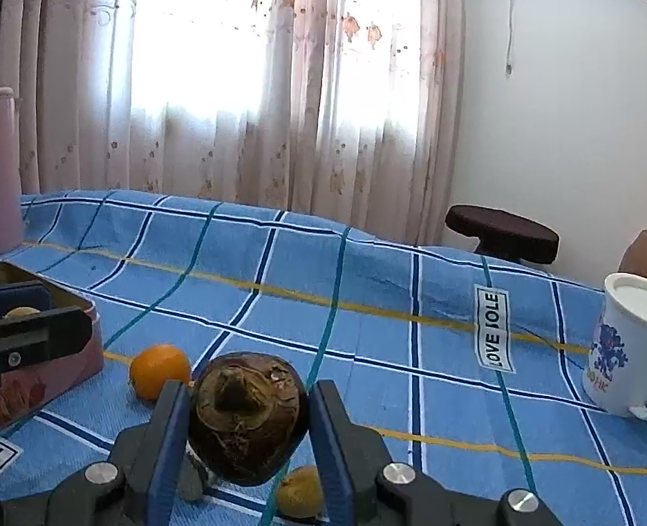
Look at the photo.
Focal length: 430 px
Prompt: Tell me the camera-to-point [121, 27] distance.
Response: roughly 0.95 metres

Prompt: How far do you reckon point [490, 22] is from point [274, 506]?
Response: roughly 2.73 metres

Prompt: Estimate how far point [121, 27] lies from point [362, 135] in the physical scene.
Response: roughly 1.16 metres

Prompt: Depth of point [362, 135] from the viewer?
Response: roughly 1.86 metres

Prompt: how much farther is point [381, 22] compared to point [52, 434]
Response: roughly 1.55 metres

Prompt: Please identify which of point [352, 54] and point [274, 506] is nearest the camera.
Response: point [274, 506]

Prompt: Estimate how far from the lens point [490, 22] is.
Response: roughly 2.14 metres

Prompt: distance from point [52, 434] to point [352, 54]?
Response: roughly 1.79 metres

